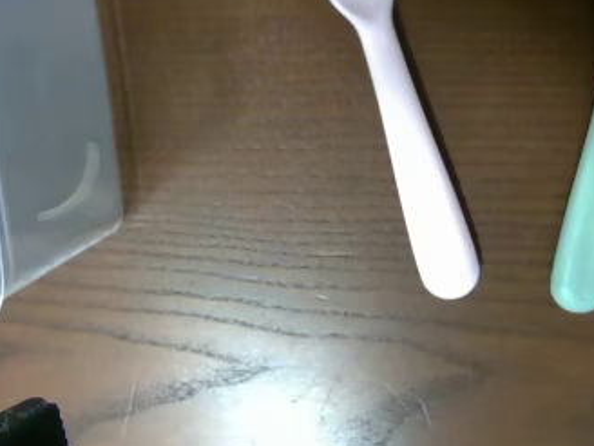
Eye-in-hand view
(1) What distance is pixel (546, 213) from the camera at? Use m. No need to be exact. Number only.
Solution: 0.21
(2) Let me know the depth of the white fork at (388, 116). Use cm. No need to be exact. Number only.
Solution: 21
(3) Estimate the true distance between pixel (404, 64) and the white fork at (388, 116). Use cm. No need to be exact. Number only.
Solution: 2
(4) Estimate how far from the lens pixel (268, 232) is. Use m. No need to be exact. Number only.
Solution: 0.23
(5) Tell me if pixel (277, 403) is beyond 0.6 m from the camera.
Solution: no
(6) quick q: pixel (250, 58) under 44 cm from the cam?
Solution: yes
